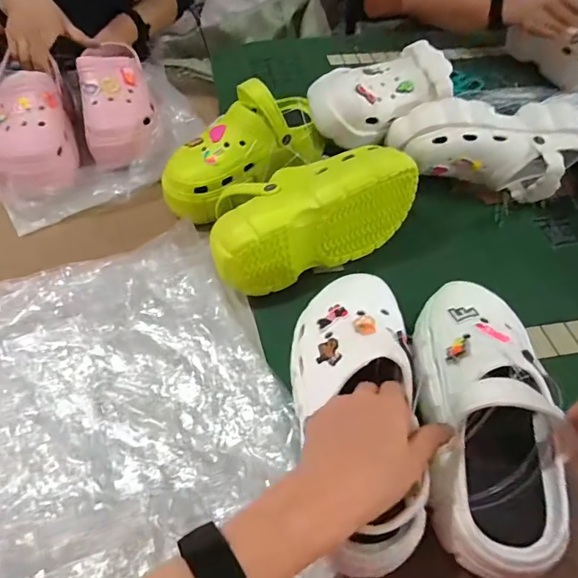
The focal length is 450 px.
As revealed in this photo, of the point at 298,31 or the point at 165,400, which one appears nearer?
the point at 165,400

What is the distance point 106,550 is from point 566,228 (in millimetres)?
686

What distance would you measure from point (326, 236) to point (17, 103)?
1.529 ft

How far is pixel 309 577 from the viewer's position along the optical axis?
0.372m

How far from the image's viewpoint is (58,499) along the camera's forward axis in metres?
0.395

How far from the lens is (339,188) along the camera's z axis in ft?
1.582

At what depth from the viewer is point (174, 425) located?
443mm

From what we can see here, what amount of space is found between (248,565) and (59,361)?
1.065ft

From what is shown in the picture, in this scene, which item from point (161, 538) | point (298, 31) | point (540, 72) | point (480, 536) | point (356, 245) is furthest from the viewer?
point (298, 31)

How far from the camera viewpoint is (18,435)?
426mm

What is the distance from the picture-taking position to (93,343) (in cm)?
48.6

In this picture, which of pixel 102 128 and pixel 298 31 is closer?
pixel 102 128

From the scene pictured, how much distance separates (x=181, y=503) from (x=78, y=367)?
6.91 inches

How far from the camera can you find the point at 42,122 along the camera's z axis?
0.614 meters

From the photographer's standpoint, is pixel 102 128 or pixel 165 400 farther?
pixel 102 128

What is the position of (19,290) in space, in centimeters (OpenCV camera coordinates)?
(-29.6, 0.2, 50.0)

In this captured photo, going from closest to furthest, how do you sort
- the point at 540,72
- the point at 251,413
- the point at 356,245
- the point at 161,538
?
the point at 161,538 → the point at 251,413 → the point at 356,245 → the point at 540,72

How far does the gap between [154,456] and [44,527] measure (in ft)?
0.318

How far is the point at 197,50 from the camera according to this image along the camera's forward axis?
121.8 centimetres

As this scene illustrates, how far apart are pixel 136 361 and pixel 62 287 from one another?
0.127 meters

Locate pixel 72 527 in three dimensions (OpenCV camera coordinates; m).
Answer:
(-0.178, 0.196, 0.384)

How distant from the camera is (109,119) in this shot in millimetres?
641

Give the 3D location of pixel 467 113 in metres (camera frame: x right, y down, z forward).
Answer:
(0.238, -0.234, 0.593)
